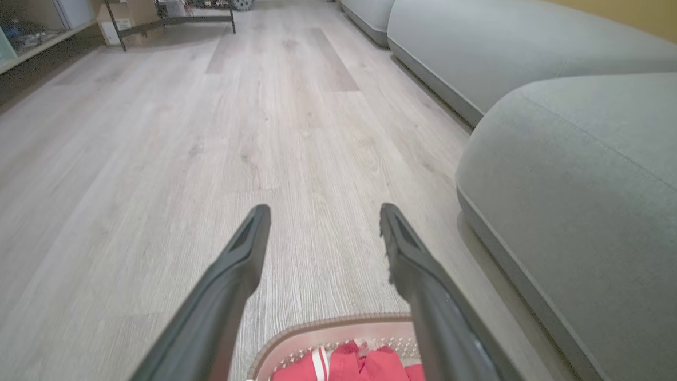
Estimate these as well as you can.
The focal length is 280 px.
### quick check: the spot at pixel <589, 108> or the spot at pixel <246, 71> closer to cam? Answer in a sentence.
Comparing the spot at pixel <589, 108> and the spot at pixel <246, 71>, the smaller distance from the camera belongs to the spot at pixel <589, 108>.

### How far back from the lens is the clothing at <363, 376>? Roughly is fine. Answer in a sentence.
The range from the camera to the clothing at <363, 376> is 0.36 m.

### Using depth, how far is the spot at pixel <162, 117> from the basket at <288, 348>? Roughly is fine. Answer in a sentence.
From the spot at pixel <162, 117> to the basket at <288, 348> it is 1.03 m.

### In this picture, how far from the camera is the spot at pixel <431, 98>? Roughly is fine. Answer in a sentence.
The spot at pixel <431, 98> has a depth from the camera of 1.21 m.

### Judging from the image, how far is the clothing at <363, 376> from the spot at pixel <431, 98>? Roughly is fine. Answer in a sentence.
The distance of the clothing at <363, 376> from the spot at pixel <431, 98> is about 1.12 m.

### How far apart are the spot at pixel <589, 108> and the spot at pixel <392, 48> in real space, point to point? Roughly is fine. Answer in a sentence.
As the crow flies, the spot at pixel <589, 108> to the spot at pixel <392, 48> is 1.29 m.

